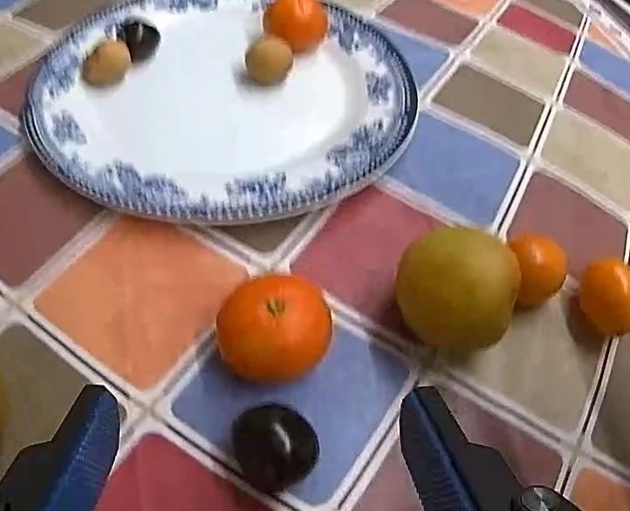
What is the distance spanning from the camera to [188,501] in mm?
164

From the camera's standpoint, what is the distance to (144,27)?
0.286 metres

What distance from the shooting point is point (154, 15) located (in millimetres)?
319

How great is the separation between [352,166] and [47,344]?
6.12 inches

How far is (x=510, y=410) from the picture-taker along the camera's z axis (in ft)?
0.652

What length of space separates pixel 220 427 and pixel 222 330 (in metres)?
0.036

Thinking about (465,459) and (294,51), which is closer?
(465,459)

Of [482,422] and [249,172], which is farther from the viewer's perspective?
[249,172]

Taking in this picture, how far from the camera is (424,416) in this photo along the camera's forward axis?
4.19 inches

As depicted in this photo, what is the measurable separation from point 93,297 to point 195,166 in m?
0.080

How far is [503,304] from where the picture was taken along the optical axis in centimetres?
18.4

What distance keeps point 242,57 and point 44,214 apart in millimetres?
153

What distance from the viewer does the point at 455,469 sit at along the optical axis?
0.293 feet

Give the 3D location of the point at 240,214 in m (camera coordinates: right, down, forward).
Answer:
(-0.031, -0.017, 0.222)

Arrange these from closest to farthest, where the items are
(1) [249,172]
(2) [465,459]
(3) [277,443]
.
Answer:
1. (2) [465,459]
2. (3) [277,443]
3. (1) [249,172]

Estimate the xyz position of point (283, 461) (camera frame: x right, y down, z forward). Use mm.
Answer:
(-9, 64, 157)

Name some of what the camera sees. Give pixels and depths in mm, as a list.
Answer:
- blue-rimmed white plate (212,207): 223 mm
- dark plum (274,444): 159 mm
- big yellow-green pear (457,289): 181 mm

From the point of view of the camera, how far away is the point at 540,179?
28.2cm
